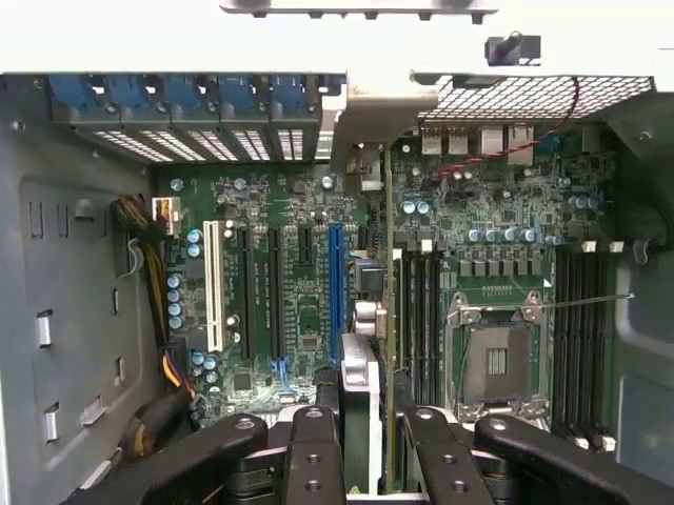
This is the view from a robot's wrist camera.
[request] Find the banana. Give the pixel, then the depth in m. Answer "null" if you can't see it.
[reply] null
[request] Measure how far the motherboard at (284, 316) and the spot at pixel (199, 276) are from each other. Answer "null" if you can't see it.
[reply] 0.063 meters
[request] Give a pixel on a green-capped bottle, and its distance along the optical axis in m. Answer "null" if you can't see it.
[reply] null
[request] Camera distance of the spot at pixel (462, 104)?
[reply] 0.222 meters
